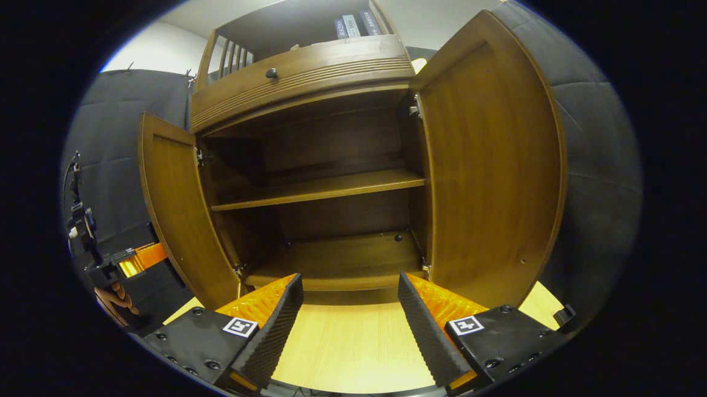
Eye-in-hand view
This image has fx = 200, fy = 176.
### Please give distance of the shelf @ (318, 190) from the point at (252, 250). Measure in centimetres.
38.8 centimetres

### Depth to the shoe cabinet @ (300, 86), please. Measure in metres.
0.319 metres

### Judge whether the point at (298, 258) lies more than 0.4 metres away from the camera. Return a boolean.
true

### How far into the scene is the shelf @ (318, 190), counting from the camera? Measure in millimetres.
428 millimetres

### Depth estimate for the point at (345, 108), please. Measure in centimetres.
48.8 centimetres

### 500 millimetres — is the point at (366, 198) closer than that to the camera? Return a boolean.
false

